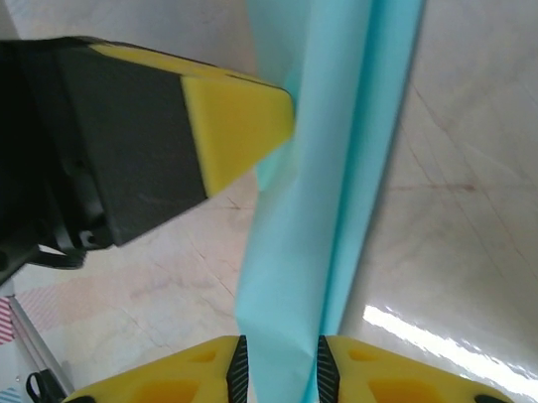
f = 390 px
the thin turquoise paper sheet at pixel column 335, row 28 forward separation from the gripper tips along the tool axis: 5 cm
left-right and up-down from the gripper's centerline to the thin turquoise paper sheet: 1 cm right, then 7 cm up
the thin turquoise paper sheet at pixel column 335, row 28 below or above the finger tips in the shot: above
